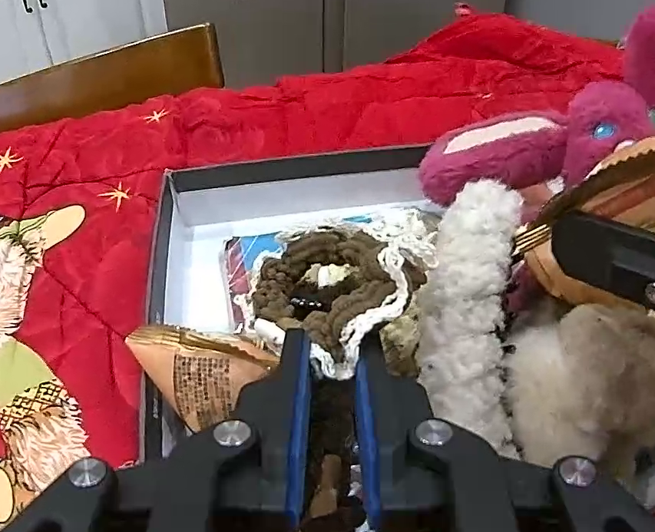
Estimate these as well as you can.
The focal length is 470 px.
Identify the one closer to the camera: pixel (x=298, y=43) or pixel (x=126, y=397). pixel (x=126, y=397)
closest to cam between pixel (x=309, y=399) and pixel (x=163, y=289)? pixel (x=309, y=399)
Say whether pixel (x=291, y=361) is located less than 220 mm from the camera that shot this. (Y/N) Y
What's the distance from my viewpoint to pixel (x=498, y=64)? 385 mm
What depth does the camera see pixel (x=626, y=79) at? 175 mm
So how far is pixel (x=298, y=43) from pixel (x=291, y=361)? 1143 mm
